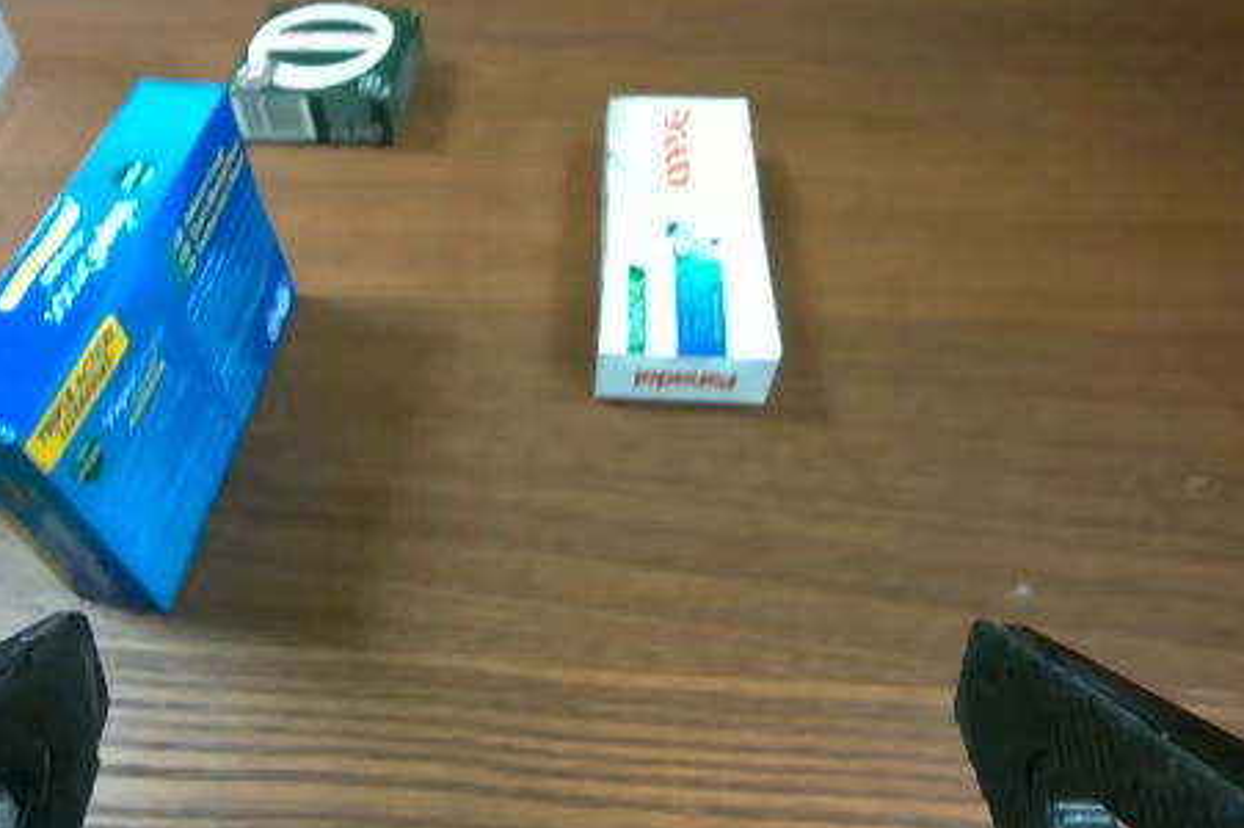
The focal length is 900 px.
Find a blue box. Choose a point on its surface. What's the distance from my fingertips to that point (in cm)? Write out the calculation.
Where the fingertips would meet: pixel (552, 662), depth ≈ 9.5 cm
Blue box: pixel (86, 396), depth ≈ 18.4 cm
Ahead = object depth − fingertip depth = 18.4 − 9.5 = 8.9 cm
Right of the fingertips ≈ -9.6 cm
Down from the fingertips ≈ -2.2 cm
Total distance = √(ahead² + right² + down²) = √(8.9² + (-9.6)² + (-2.2)²) = 13.3 cm
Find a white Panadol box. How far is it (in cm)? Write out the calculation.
Position in the image: (688, 304)
Opposite edges: (604, 245), (764, 252)
Apparent span = √((764 − 604)² + (252 − 245)²) = 160 px
Actual span ≈ 4.8 cm
Distance = focal length × actual span / apparent span = 900 × 4.8 / 160 = 27.0 cm
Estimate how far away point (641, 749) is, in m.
0.205
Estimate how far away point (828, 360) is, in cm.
27.8
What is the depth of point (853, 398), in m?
0.269
